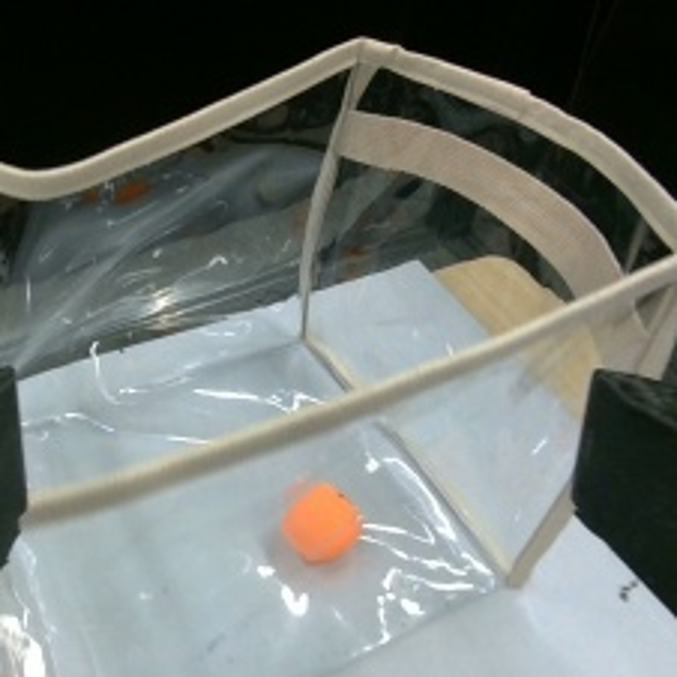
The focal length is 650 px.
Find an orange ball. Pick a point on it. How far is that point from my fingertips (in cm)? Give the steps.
Where the fingertips would meet: pixel (296, 396), depth ≈ 11.2 cm
Orange ball: pixel (322, 516), depth ≈ 36.0 cm
Ahead = object depth − fingertip depth = 36.0 − 11.2 = 24.8 cm
Right of the fingertips ≈ 3.4 cm
Down from the fingertips ≈ 8.1 cm
Total distance = √(ahead² + right² + down²) = √(24.8² + 3.4² + 8.1²) = 26.3 cm
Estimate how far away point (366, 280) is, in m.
0.497
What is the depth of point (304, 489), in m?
0.374
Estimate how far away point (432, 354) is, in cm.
44.6
